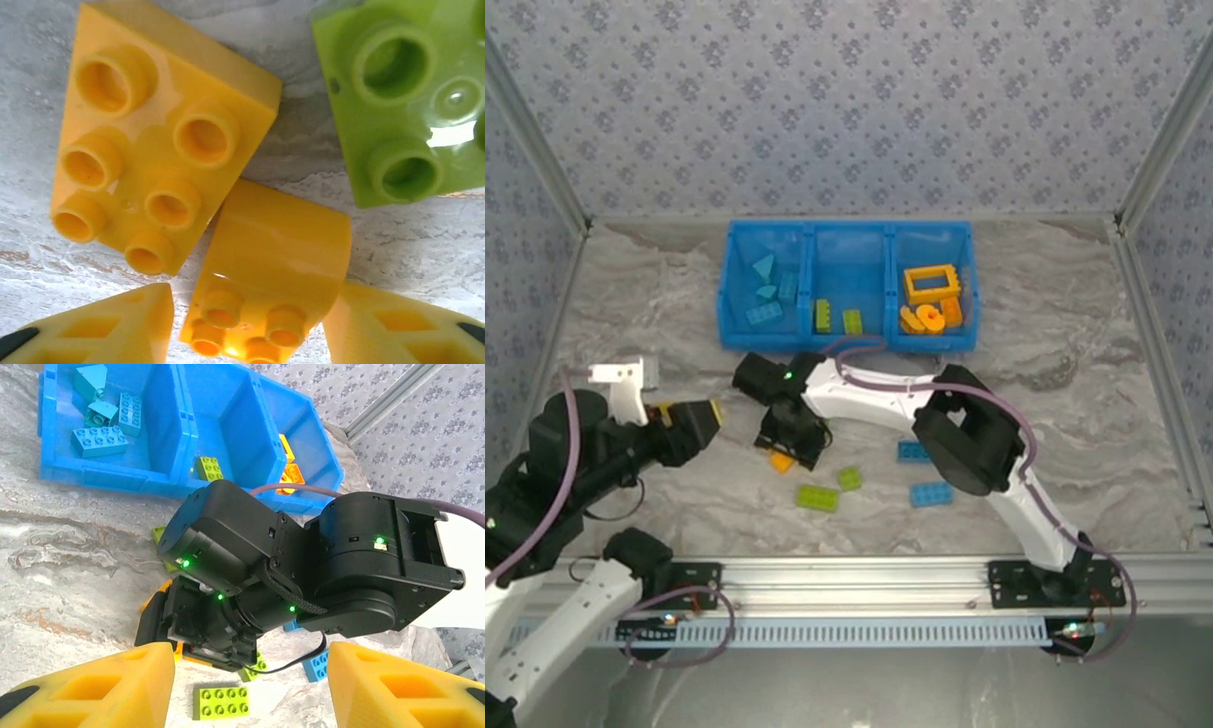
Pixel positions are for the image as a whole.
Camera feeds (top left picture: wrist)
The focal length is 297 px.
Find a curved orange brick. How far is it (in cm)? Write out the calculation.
Pixel: (280, 250)
Edge pixels: (206, 261), (333, 303)
Size in pixels = sqrt((333 - 206)^2 + (303 - 261)^2) = 134 px
Real size ≈ 3.2 cm
Depth = focal length * real size / size in pixels = 297 * 3.2 / 134 = 7.1 cm
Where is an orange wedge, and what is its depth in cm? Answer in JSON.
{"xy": [151, 145], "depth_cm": 5.0}
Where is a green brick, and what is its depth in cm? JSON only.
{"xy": [409, 91], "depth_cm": 3.7}
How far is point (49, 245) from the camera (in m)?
0.10
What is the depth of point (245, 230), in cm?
6.7
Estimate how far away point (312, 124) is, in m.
0.06
